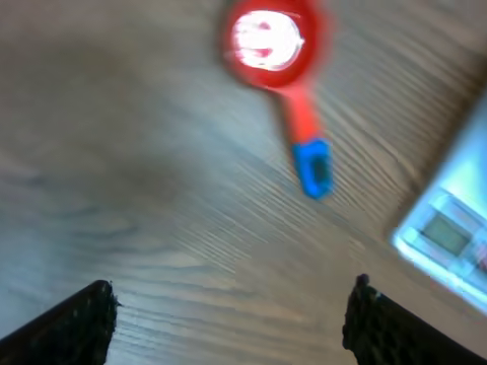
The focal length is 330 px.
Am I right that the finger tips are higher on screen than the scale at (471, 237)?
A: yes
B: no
B: no

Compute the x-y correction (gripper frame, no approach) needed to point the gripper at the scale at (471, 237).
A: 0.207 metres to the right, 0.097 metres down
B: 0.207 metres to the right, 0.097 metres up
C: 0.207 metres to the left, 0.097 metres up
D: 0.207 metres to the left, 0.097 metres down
A: 0.207 metres to the right, 0.097 metres down

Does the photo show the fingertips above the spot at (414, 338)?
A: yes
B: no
A: yes

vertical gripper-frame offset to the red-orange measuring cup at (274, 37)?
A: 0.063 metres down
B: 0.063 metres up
B: 0.063 metres up

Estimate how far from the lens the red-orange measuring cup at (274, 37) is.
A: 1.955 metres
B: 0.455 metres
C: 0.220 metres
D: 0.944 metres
C: 0.220 metres

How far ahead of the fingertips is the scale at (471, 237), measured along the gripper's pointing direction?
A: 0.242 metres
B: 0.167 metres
B: 0.167 metres

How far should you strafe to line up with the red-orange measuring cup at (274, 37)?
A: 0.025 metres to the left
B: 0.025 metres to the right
B: 0.025 metres to the right

